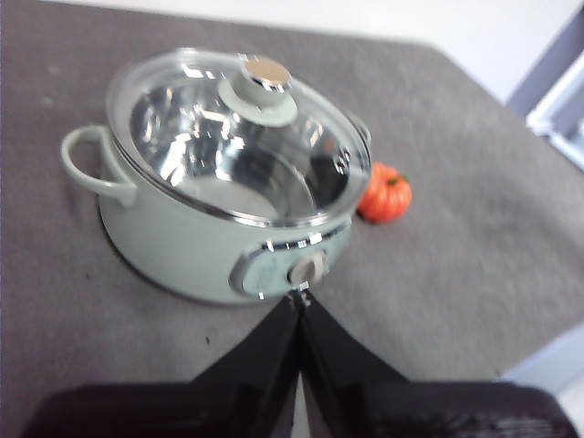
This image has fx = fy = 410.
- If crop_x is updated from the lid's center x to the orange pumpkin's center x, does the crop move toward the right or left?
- right
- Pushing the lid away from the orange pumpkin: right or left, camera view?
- left
